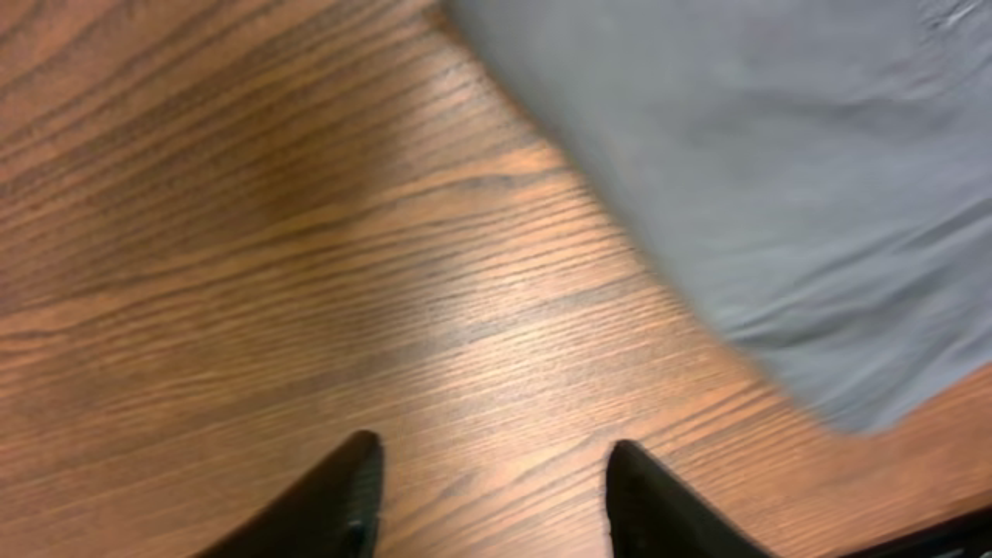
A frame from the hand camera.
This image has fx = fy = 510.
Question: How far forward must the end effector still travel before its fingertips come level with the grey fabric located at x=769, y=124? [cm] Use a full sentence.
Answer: The approach depth from the fingertips to the grey fabric located at x=769, y=124 is about 15.1 centimeters.

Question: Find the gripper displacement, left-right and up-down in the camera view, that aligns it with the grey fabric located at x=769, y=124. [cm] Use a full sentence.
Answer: The end effector points straight at the grey fabric located at x=769, y=124 after shifting 11.7 centimeters to the right and 3.8 centimeters up.

